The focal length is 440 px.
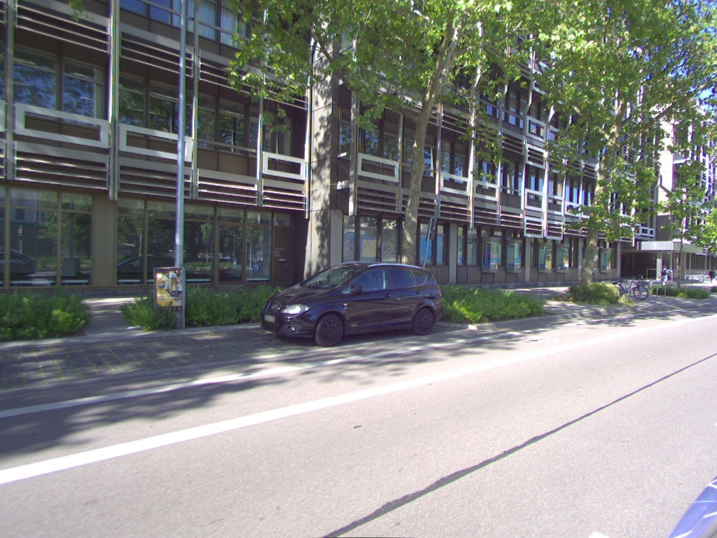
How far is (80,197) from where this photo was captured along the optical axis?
14.9 m

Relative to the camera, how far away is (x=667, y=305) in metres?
18.9

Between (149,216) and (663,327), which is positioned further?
(149,216)

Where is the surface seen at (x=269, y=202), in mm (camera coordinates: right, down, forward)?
(-3498, -2518, 17529)

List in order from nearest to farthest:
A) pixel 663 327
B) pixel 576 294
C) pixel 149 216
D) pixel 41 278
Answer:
pixel 663 327 < pixel 41 278 < pixel 149 216 < pixel 576 294

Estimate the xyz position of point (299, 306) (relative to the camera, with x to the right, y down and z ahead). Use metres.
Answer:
(-1.09, 0.67, 8.31)

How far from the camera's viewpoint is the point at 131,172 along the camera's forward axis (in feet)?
46.6

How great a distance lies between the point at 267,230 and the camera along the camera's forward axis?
69.8 ft

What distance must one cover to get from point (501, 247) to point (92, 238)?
20368 mm

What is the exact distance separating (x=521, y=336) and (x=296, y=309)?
5.21 meters

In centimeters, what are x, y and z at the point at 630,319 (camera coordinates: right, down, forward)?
(832, 149, 1350)

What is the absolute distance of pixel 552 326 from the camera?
38.8 feet

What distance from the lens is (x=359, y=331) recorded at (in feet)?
29.1

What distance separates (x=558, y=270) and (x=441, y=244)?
37.8 feet

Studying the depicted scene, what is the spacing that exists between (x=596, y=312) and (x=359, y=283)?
1082 cm

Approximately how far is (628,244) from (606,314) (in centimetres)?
2829

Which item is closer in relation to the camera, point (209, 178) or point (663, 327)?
point (663, 327)

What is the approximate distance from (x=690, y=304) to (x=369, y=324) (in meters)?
18.5

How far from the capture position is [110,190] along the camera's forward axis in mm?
13743

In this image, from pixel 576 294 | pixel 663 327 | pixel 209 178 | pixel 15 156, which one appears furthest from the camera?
pixel 576 294

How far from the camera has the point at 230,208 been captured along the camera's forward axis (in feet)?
60.0

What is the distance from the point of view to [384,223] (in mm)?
20841

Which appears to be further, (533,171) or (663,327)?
(533,171)
